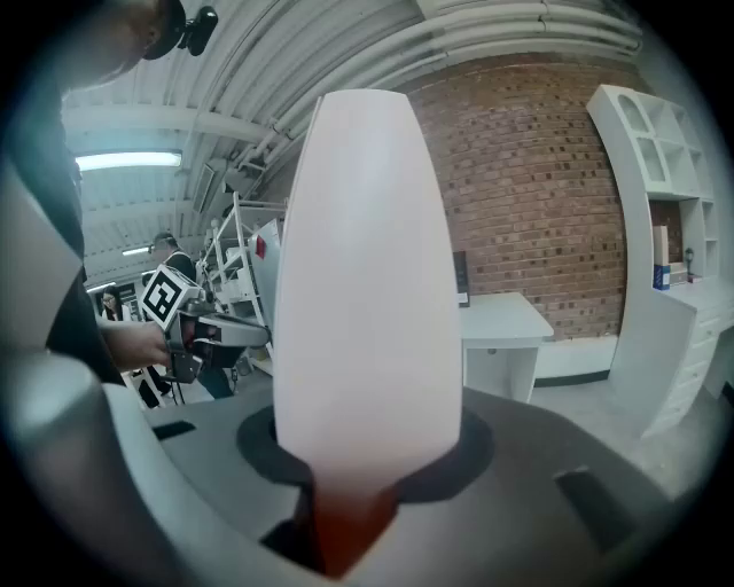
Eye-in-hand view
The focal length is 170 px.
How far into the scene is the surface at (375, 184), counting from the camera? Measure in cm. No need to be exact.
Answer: 7 centimetres.
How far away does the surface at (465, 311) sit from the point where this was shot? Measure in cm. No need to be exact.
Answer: 87 centimetres.
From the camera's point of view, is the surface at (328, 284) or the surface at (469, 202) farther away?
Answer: The surface at (469, 202).
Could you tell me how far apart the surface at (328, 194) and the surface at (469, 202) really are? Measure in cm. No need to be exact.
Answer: 124 centimetres.
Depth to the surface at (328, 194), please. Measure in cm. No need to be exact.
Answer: 7 centimetres.
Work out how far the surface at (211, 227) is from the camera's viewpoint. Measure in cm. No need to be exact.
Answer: 190 centimetres.
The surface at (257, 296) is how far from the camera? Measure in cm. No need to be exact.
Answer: 141 centimetres.
